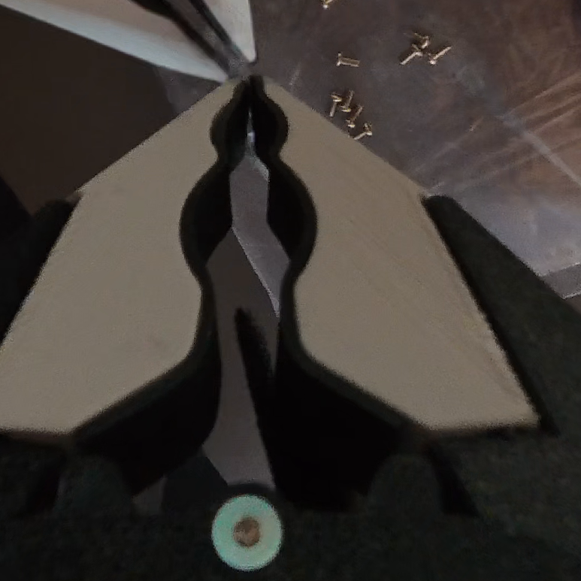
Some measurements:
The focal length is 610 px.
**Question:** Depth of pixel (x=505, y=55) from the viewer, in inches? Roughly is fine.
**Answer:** I'd estimate 7 inches.

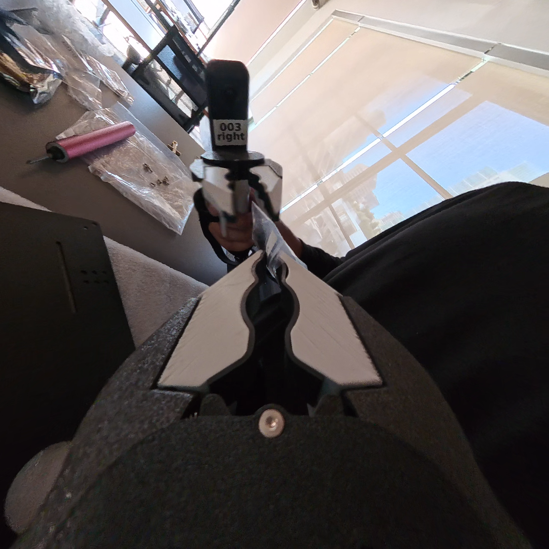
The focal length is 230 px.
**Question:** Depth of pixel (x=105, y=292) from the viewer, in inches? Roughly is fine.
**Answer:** I'd estimate 8 inches.

